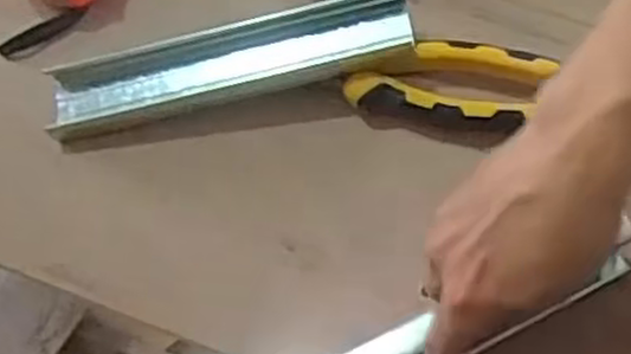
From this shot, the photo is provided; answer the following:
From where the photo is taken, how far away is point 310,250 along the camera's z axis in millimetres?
546

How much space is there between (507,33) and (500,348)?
0.217 m

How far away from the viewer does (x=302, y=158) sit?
57.6 centimetres

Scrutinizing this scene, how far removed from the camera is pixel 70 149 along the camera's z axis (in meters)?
0.594

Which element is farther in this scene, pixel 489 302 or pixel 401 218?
pixel 401 218

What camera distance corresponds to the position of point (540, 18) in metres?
0.595

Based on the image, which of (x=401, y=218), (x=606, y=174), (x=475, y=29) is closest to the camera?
(x=606, y=174)

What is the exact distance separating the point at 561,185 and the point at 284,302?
8.24 inches

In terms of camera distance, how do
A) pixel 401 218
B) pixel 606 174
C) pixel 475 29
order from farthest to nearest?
pixel 475 29, pixel 401 218, pixel 606 174

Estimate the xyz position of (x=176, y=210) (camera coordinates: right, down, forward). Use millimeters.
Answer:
(-85, 21, 567)

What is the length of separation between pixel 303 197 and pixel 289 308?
0.239 ft

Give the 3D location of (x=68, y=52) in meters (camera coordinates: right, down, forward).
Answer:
(-0.163, -0.082, 0.611)

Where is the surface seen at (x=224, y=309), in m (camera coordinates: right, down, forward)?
(-0.053, 0.078, 0.535)

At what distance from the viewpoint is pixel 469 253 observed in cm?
41.0

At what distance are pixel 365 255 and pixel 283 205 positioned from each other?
63mm

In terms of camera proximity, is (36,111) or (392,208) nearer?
(392,208)

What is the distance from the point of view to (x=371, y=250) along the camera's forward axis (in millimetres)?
537

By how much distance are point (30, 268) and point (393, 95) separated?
24.8cm

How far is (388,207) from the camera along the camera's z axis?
549mm

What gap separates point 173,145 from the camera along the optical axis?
59.0cm

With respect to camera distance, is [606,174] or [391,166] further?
[391,166]

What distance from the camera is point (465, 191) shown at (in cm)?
42.1

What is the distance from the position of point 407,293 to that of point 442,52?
15.5 centimetres
